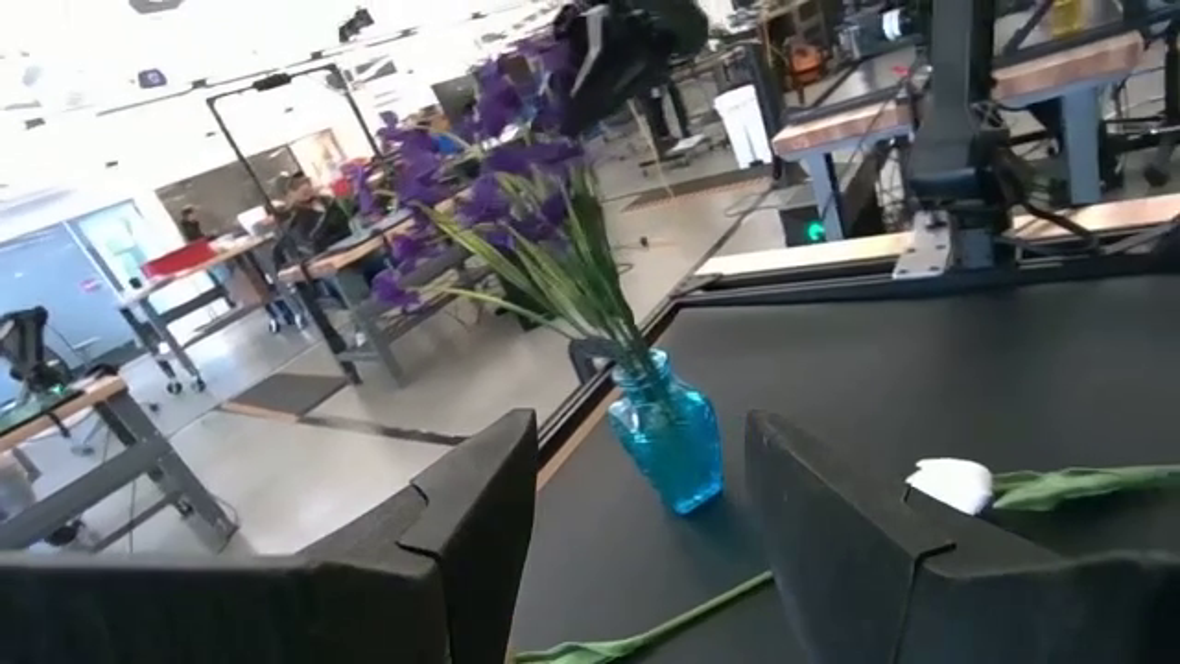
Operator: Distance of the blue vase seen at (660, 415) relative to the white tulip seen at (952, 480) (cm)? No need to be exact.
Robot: I'd say 20 cm.
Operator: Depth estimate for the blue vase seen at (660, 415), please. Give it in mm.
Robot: The camera is 464 mm from the blue vase seen at (660, 415).
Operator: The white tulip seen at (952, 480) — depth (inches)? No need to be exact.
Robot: About 15 in from the camera.
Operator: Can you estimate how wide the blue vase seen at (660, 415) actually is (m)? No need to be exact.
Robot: 0.07 m, roughly.
